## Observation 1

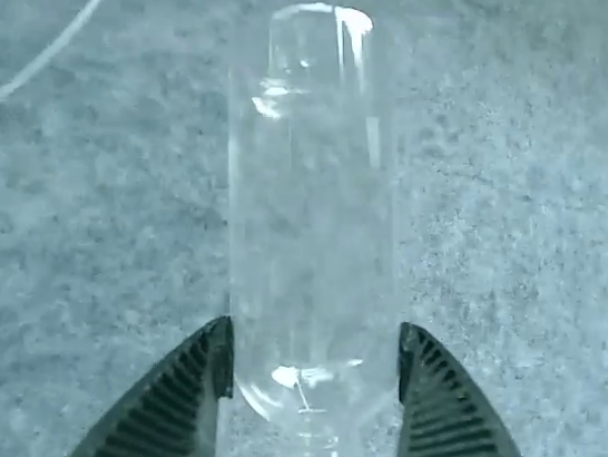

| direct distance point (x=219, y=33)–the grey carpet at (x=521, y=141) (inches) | 6.2 |
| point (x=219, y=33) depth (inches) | 8.0 |
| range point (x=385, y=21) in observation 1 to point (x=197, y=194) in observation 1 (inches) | 5.1 |
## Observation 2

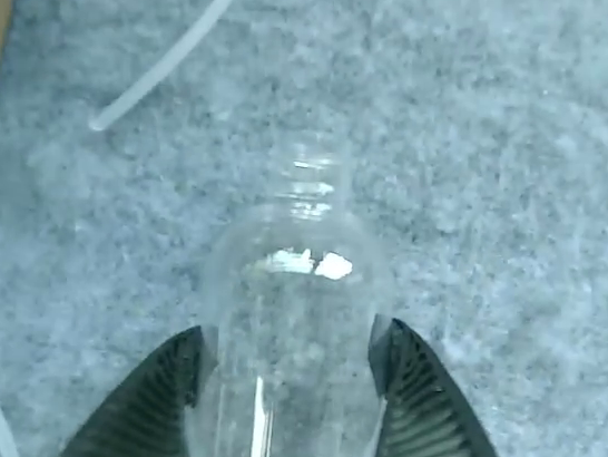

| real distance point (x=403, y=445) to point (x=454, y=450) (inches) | 0.3 |
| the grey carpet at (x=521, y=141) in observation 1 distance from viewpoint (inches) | 10.1 |
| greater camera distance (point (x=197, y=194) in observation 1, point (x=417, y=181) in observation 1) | point (x=417, y=181) in observation 1 |
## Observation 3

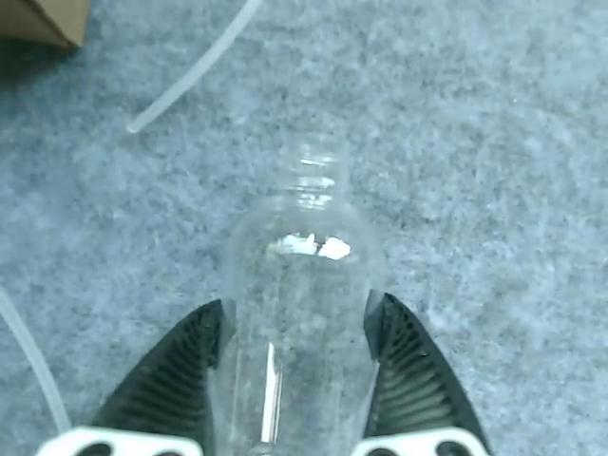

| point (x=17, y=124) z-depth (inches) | 5.3 |
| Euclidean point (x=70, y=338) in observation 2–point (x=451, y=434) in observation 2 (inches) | 4.1 |
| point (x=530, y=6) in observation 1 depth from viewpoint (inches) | 11.3 |
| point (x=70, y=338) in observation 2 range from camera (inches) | 5.5 |
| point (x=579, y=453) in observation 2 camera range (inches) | 5.7 |
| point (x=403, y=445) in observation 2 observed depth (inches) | 3.4 |
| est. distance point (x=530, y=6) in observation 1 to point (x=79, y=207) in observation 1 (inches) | 10.4 |
